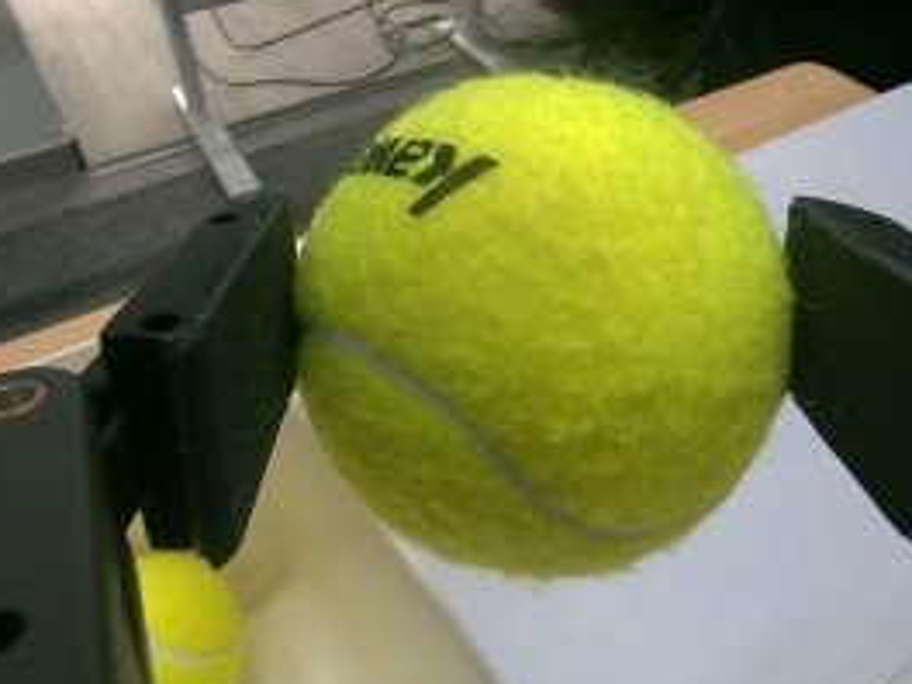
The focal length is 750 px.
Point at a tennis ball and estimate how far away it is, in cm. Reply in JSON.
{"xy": [544, 288], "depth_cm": 6.7}
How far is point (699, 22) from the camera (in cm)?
162.6
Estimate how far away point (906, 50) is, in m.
1.352
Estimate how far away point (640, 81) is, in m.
2.024
